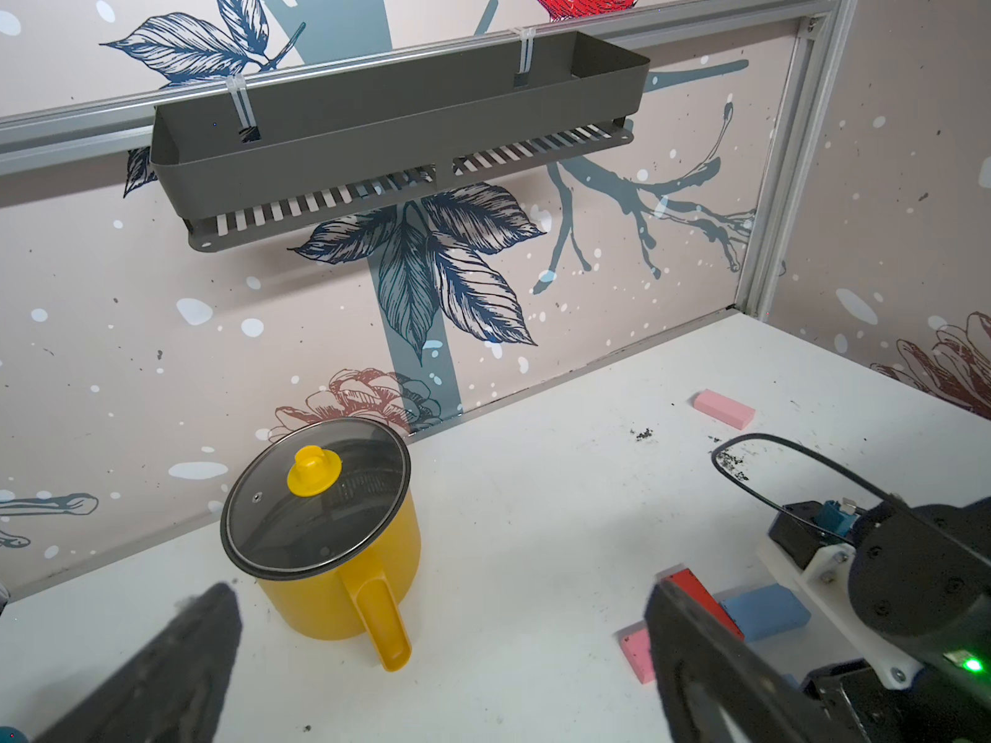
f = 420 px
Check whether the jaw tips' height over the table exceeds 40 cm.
no
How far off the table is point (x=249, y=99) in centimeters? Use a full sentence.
Point (x=249, y=99) is 40.7 cm above the table.
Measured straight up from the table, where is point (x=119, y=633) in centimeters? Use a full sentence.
Point (x=119, y=633) is 0.0 cm above the table.
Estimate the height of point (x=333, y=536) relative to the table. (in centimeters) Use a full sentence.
Point (x=333, y=536) is 12.5 cm above the table.
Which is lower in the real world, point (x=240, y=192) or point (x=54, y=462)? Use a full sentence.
The one that's lower is point (x=54, y=462).
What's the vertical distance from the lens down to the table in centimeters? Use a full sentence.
The camera is 40.1 cm above the table.
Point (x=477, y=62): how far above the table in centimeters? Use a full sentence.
Relative to the table, the height of point (x=477, y=62) is 40.3 cm.
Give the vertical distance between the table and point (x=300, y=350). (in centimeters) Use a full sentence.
Point (x=300, y=350) is 15.4 cm above the table.
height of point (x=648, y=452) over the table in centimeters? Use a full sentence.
Measured up from the table, point (x=648, y=452) is at 0.0 cm.
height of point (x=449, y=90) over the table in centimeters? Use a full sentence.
Measured up from the table, point (x=449, y=90) is at 38.6 cm.
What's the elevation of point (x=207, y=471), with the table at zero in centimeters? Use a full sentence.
Relative to the table, the height of point (x=207, y=471) is 4.0 cm.
